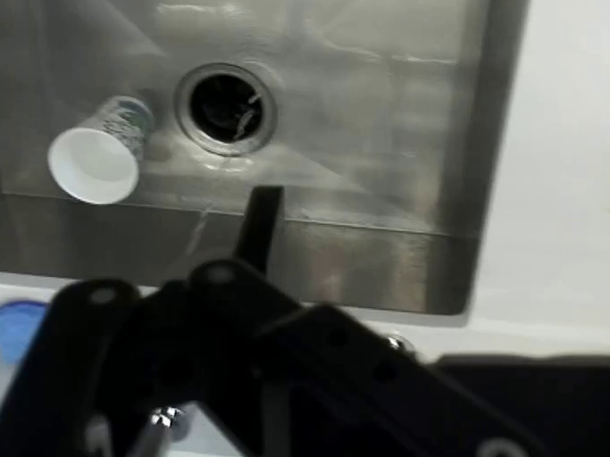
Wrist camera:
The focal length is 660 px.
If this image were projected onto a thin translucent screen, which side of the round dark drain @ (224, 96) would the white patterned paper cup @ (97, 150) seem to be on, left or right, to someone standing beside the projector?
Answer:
left
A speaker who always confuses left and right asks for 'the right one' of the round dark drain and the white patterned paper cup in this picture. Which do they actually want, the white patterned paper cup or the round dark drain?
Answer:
the white patterned paper cup
